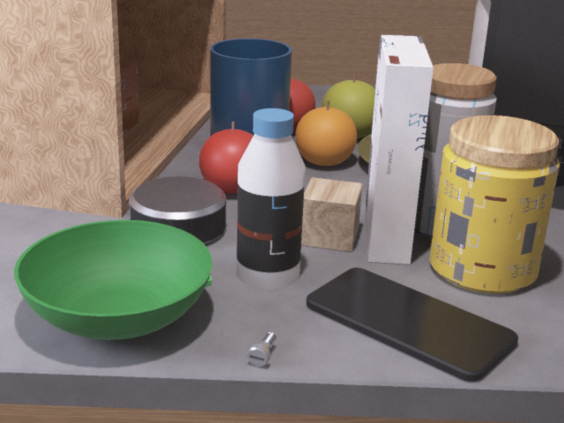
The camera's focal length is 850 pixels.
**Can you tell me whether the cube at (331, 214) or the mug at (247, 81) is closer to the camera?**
The cube.

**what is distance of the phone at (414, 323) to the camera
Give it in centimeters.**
Around 62.1 centimetres.

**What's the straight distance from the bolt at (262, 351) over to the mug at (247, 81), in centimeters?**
Around 36.5 centimetres.

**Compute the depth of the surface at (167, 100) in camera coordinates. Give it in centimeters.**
Around 104.8 centimetres.

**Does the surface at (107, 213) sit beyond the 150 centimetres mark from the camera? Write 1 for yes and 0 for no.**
0

